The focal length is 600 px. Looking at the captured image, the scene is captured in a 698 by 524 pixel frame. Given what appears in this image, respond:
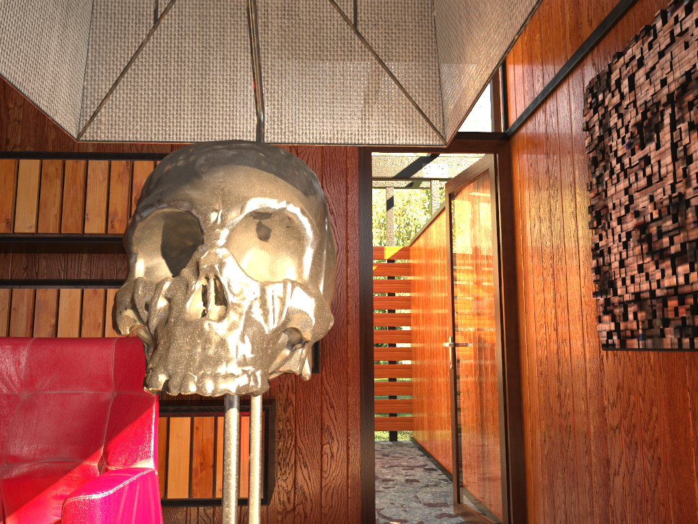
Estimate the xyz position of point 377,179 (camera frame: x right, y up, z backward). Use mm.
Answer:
(252, 720, -5257)

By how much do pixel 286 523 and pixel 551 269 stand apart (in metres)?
1.59

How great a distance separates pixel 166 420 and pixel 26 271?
102cm

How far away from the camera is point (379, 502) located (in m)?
3.62

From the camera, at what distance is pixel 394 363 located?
6.06 meters

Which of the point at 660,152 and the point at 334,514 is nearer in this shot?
the point at 660,152

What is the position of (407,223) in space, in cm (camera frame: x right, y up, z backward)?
(113, 74, -1155)

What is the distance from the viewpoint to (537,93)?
103 inches

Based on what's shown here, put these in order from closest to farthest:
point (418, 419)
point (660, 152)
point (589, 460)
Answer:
1. point (660, 152)
2. point (589, 460)
3. point (418, 419)

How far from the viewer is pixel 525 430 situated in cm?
274

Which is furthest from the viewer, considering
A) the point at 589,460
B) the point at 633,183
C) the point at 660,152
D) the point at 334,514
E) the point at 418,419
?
the point at 418,419

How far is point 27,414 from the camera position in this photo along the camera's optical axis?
165 cm

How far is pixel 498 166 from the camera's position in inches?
116

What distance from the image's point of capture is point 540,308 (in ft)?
8.41

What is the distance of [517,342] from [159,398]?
1.66m

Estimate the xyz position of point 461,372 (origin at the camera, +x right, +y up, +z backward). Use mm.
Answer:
(628, -617, -3367)

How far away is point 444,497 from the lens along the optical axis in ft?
12.3

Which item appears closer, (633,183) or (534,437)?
(633,183)

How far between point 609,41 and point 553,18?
544 mm

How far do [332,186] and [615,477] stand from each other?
5.61 feet

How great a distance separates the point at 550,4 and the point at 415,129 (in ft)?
7.49

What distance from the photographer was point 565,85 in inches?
91.0

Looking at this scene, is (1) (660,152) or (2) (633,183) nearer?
(1) (660,152)
